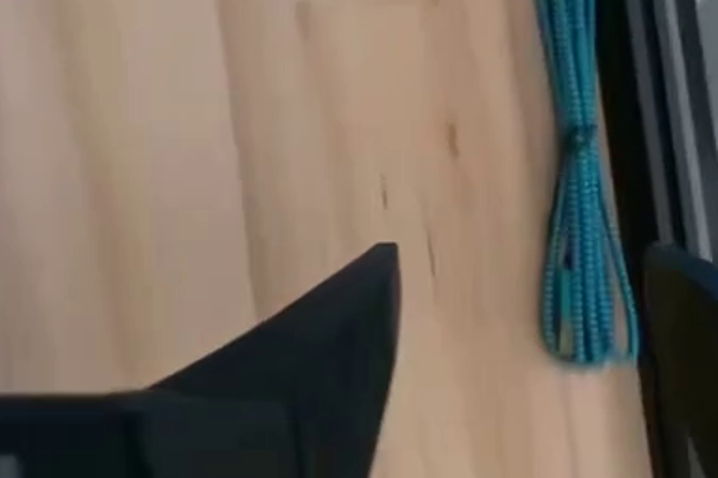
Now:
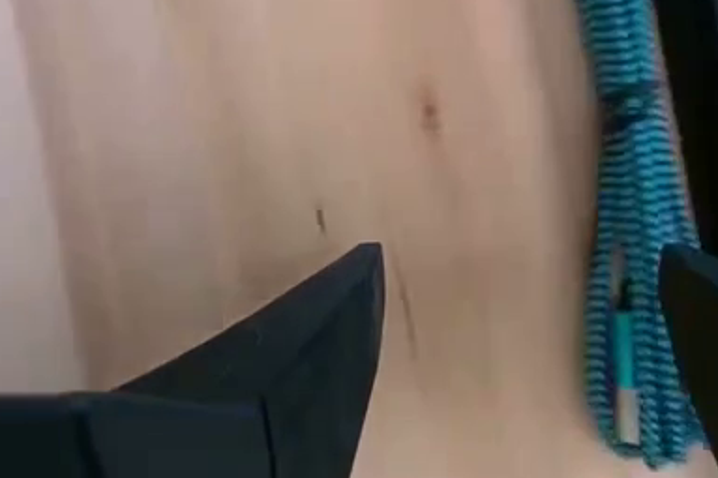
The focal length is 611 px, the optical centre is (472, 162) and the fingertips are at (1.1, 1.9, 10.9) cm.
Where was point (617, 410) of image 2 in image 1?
[559, 333]
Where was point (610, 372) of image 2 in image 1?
[556, 308]
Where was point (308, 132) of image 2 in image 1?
[380, 146]
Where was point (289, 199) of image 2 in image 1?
[367, 188]
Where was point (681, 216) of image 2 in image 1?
[605, 211]
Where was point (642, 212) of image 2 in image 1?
[581, 208]
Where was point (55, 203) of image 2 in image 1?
[242, 187]
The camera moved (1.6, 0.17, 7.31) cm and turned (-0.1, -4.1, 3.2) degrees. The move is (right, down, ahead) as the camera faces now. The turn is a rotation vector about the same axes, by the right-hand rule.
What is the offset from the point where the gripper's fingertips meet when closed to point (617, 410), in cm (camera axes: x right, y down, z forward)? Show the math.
Same point in image 1: (559, 333)
Lens distortion: small
Without the rotation = (559, 333) rotated by (0.1, 4.1, -3.2) degrees = (614, 328)
Parallax in y = 328 - 410 = -82 px
Pixels from centre = 328 - 162 = 166 px
Depth = (focal length * move down - pixels from centre * move ahead) / parallax = (611 * 0.17 - 166 * 7.31) / (-82) = (103.87 - 1213.46) / (-82) = -1109.59 / (-82) = 13.5 cm
Right of the camera = (x - centre x) * depth / focal length = (617 - 472) * 13.5 / 611 = 3.2 cm
Down from the camera = (y - centre y) * depth / focal length = (410 - 162) * 13.5 / 611 = 5.5 cm
From the fingertips = (right, down, depth) - fingertips = (3.2, 5.5, 13.5) - (1.1, 1.9, 10.9) = (2.1, 3.6, 2.6) cm
If I closed now, would that point be between the fingertips? no
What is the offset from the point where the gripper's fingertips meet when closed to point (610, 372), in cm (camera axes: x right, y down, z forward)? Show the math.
Same point in image 1: (556, 308)
Lens distortion: small
Without the rotation = (556, 308) rotated by (0.1, 4.1, -3.2) degrees = (609, 303)
Parallax in y = 303 - 372 = -69 px
Pixels from centre = 303 - 162 = 141 px
Depth = (focal length * move down - pixels from centre * move ahead) / parallax = (611 * 0.17 - 141 * 7.31) / (-69) = (103.87 - 1030.71) / (-69) = -926.84 / (-69) = 13.4 cm
Right of the camera = (x - centre x) * depth / focal length = (610 - 472) * 13.4 / 611 = 3.0 cm
Down from the camera = (y - centre y) * depth / focal length = (372 - 162) * 13.4 / 611 = 4.6 cm
From the fingertips = (right, down, depth) - fingertips = (3.0, 4.6, 13.4) - (1.1, 1.9, 10.9) = (1.9, 2.7, 2.5) cm
If I closed now, would that point be between the fingertips? no
